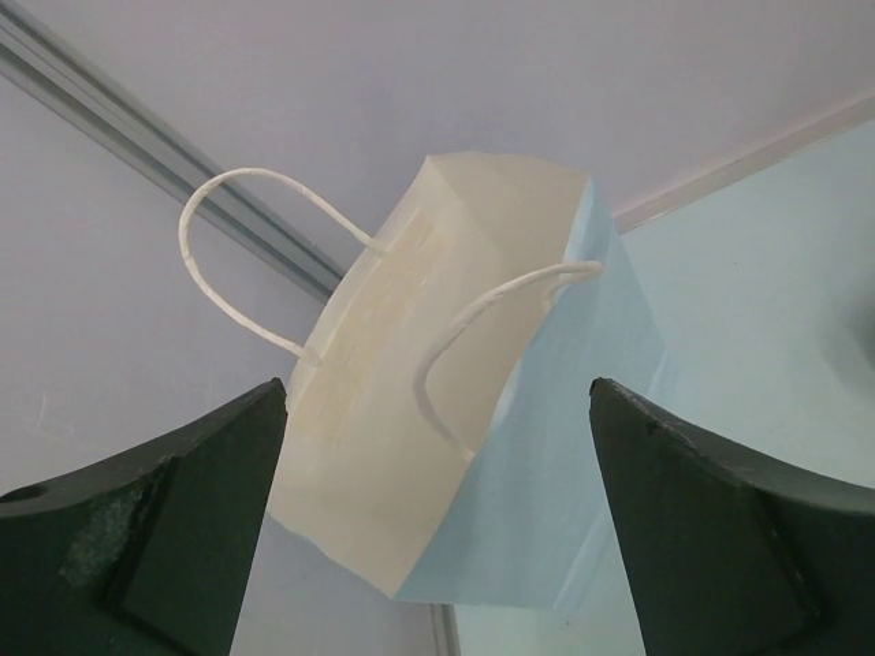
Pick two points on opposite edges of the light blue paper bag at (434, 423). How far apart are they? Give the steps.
Actual size ≈ 22.9 cm
Endpoints: (418, 174), (446, 604)
Size in the image = √((446 − 418)² + (604 − 174)²) = 431 px
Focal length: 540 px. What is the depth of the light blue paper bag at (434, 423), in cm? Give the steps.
Depth = focal length × actual size ÷ size in the image = 540 × 22.9 ÷ 431 = 28.7 cm
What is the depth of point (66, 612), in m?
0.065
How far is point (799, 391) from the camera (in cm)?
40.0
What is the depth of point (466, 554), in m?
0.238
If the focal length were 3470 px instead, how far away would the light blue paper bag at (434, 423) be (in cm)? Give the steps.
Depth = focal length × actual size ÷ size in the image = 3470 × 22.9 ÷ 431 = 184.4 cm
